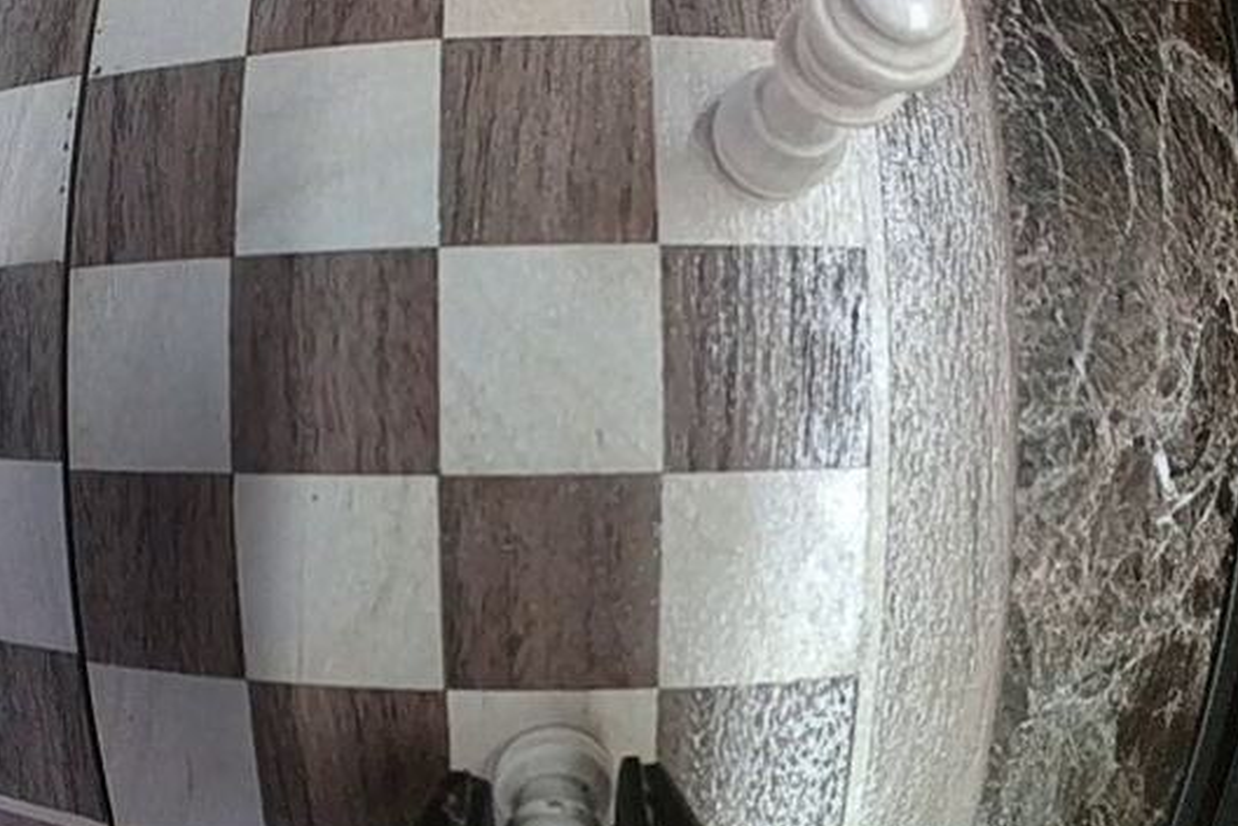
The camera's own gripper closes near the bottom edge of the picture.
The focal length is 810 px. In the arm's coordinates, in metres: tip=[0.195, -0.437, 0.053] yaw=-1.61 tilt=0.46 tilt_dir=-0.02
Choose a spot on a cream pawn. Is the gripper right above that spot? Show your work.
Cream pawn: pixel (553, 822)
Spot straight below the gripper: (556, 800)
Error right in the picture ~ 0.000 m
Error up in the picture ~ 0.002 m
Picture right, in the arm's axes = (cos(yaw), sin(yaw)) = (cos(-1.61), sin(-1.61)) = (-0.039, -0.999)
Picture up, in the arm's axes = (-sin(yaw), cos(yaw)) = (0.999, -0.039)
Move = error right * picture right + error up * picture up = 0.000 * (-0.039, -0.999) + 0.002 * (0.999, -0.039) = (0.002, 0.000) m
Goal = tip + move = (0.195, -0.437) + (0.002, 0.000) = (0.197, -0.437) m
Length of the move = sqrt(0.002**2 + 0.000**2) = 0.002 m
Lined up (within 0.02 m)? 0.002 < 0.02, so yes
